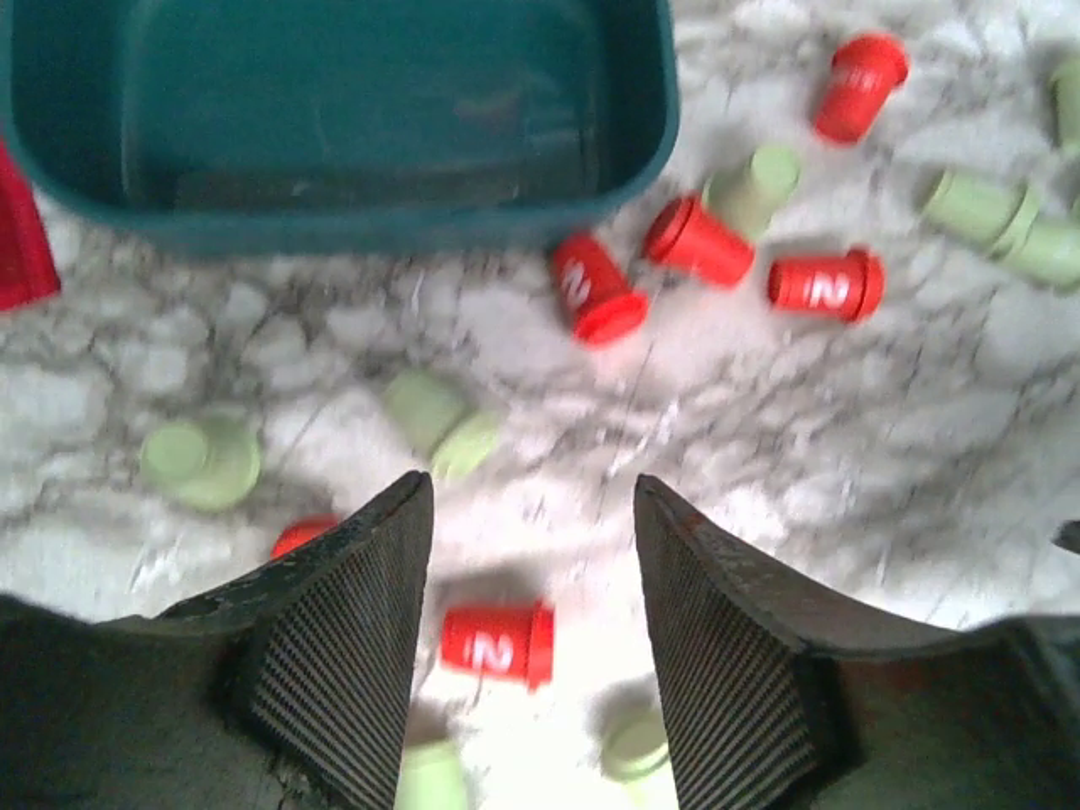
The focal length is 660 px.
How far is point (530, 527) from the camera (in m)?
0.29
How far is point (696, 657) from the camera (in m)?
0.09
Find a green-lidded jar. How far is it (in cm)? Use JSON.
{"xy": [205, 459], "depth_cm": 23.8}
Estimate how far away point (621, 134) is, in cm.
30.1
